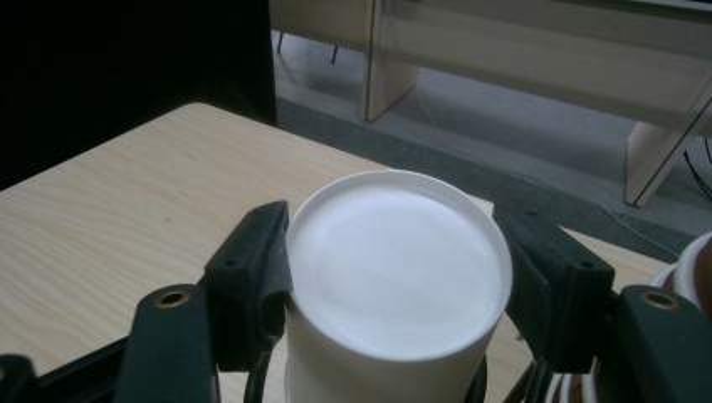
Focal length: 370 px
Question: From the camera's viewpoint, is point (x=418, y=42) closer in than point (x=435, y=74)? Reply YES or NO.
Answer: YES

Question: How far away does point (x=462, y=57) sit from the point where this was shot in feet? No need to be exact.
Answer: 5

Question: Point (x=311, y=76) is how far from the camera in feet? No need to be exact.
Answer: 7

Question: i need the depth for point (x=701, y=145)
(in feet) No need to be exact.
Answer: 6

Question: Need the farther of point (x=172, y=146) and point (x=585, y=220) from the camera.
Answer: point (x=585, y=220)

